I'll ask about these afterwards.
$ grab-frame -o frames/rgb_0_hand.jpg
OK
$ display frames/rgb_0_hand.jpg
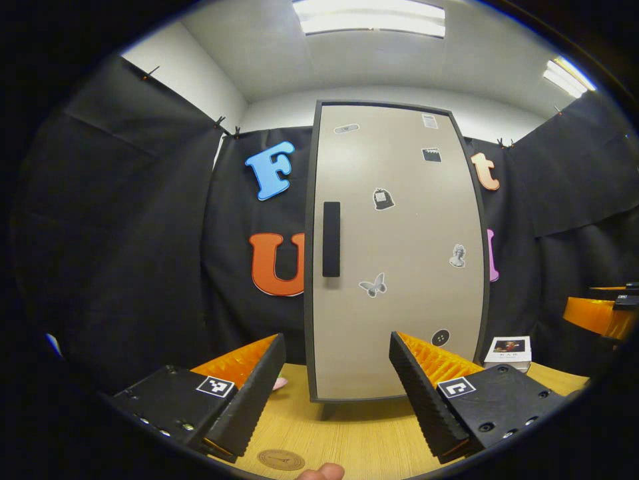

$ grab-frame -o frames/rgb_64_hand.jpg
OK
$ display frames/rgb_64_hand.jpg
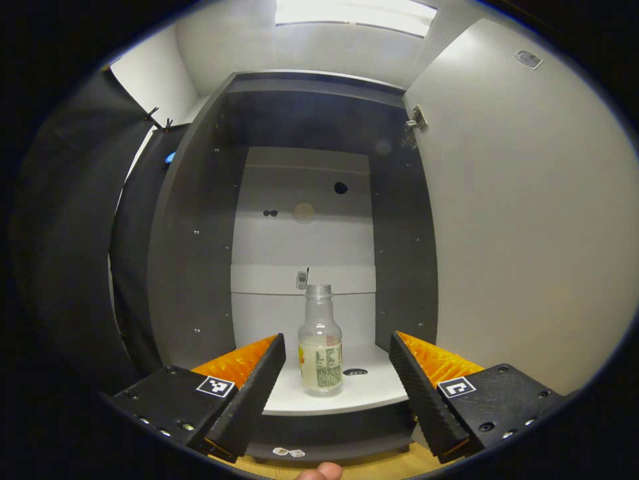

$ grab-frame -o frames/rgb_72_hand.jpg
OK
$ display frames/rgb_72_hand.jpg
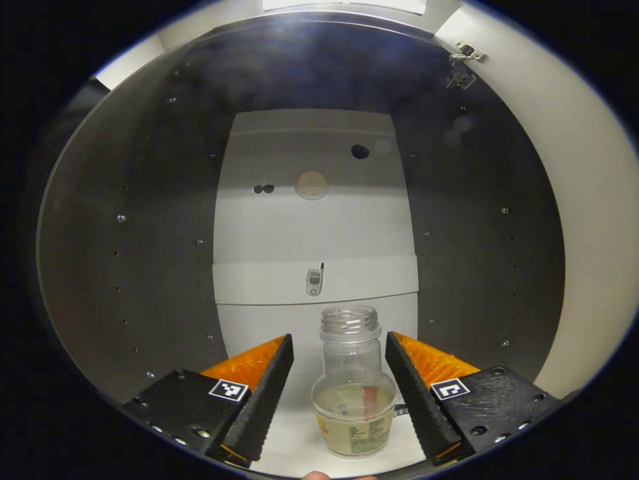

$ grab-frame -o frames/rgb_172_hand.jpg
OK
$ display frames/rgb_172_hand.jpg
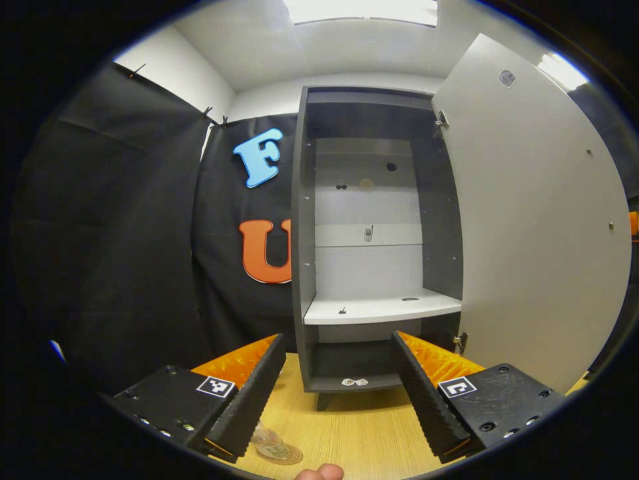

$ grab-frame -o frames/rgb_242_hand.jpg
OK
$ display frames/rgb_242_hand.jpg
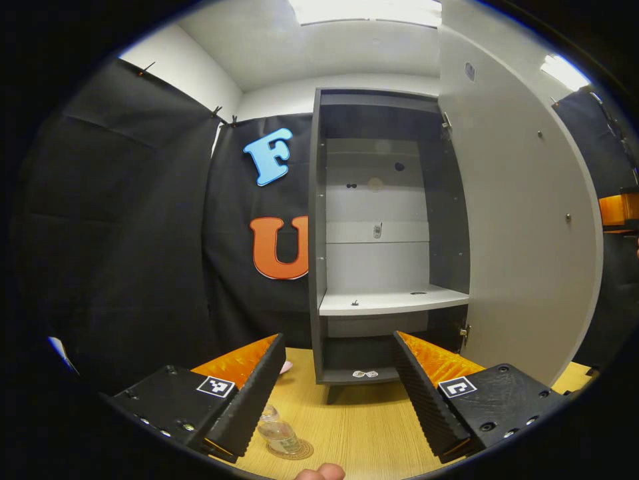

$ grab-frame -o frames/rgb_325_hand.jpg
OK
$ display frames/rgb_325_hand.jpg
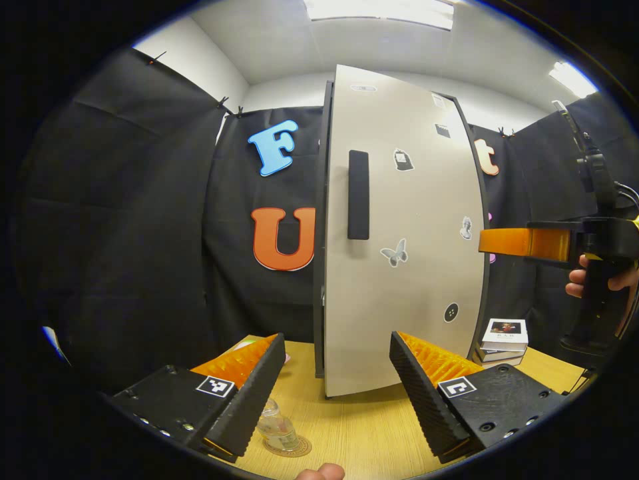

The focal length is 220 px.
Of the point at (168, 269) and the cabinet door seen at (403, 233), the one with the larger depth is the point at (168, 269).
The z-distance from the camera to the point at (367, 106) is 0.368 m.
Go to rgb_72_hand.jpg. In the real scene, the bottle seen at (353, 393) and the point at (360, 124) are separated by 0.530 m, point to point.
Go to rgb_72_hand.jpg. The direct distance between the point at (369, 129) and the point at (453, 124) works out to 0.252 m.
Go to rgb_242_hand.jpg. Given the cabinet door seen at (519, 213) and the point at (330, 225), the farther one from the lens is the point at (330, 225).
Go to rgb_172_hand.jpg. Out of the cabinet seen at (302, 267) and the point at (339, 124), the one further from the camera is the point at (339, 124).
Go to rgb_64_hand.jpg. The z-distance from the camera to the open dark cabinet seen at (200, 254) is 0.316 m.
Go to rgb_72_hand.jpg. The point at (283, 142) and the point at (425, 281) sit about 0.416 m from each other.
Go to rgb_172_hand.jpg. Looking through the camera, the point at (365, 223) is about 0.715 m away.
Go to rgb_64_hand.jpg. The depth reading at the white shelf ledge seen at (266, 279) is 0.506 m.
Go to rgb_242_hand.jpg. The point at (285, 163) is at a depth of 1.065 m.
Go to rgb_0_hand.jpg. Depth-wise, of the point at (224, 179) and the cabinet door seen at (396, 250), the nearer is the cabinet door seen at (396, 250).
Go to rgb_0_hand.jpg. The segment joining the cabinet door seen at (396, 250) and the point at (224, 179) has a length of 1.042 m.
